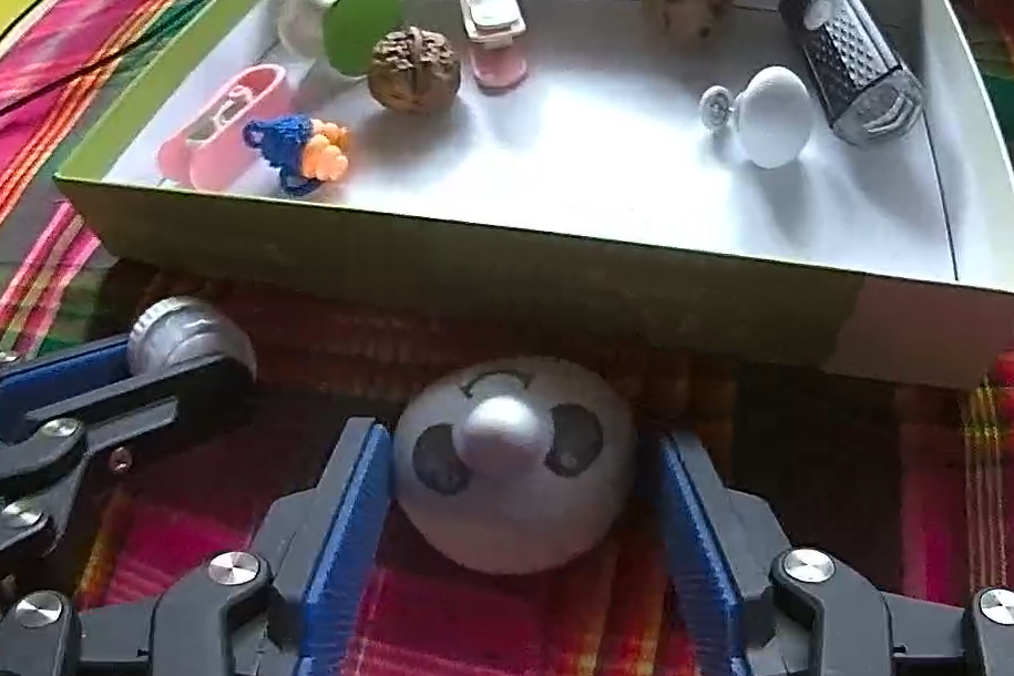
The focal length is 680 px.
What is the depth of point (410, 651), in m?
0.112
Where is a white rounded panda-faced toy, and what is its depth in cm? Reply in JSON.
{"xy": [514, 459], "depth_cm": 11.2}
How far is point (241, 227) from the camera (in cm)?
15.0
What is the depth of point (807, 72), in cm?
19.1
